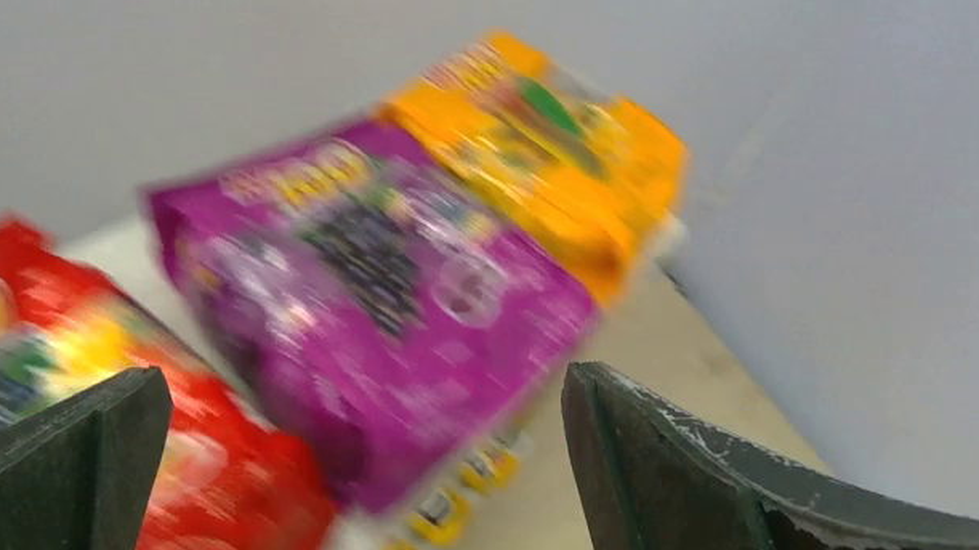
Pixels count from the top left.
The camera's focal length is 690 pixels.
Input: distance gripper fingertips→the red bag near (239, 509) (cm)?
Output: 9.1 cm
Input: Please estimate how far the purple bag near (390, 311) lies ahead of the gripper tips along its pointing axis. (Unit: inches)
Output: 3.6 in
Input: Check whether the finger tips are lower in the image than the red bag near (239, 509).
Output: no
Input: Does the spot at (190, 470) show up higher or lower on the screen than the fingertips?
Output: lower
